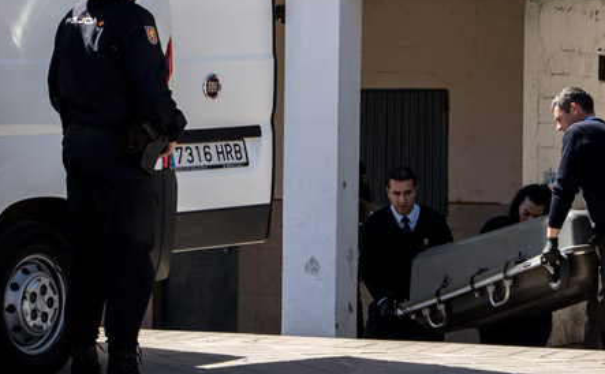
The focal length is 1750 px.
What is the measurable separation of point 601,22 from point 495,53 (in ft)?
5.00

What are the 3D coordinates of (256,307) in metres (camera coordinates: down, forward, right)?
(1.10, 15.98, -0.42)

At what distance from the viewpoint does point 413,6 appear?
15.2 metres

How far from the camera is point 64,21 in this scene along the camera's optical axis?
741 centimetres

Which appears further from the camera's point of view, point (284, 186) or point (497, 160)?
point (497, 160)

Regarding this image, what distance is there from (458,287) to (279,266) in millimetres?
5305

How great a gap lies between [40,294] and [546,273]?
335cm

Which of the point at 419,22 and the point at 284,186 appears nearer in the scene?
the point at 284,186

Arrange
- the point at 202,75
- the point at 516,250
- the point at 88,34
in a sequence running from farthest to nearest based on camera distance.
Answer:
the point at 516,250 > the point at 202,75 > the point at 88,34

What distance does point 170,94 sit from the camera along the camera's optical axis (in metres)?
7.20

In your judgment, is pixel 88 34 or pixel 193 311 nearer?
pixel 88 34

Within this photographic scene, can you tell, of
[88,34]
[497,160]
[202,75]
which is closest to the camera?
[88,34]

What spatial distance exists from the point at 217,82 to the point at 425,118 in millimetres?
6516

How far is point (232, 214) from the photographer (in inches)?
354

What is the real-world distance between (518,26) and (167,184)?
24.0ft

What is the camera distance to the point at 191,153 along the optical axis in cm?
872

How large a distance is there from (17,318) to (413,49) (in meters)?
7.83

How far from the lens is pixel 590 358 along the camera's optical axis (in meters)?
9.49

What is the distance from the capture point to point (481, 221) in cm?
1496

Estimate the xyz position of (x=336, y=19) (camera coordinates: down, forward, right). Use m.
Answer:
(-1.08, 11.35, 0.22)

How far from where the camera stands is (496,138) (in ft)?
49.0

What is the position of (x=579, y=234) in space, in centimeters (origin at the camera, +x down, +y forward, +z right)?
(27, 1016, 161)

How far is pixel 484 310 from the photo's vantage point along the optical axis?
10.7 meters
